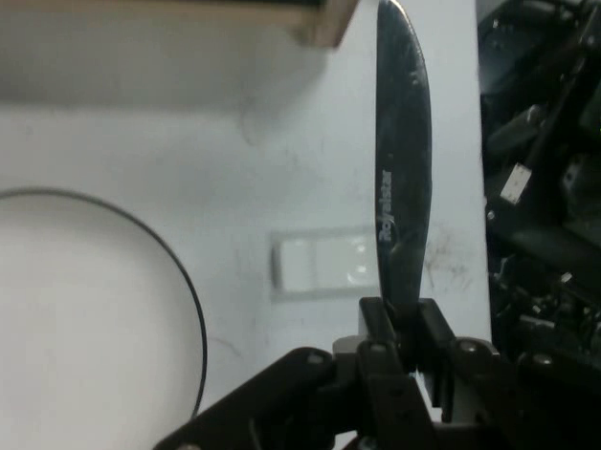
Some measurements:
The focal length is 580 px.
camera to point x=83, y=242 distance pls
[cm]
34.7cm
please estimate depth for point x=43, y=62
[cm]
36.2cm
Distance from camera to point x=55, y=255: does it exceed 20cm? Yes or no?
Yes
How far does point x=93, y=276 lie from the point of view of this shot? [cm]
34.8cm
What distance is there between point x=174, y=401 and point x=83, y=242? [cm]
10.9cm
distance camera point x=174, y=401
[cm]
34.4cm
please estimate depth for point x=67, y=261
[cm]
34.7cm
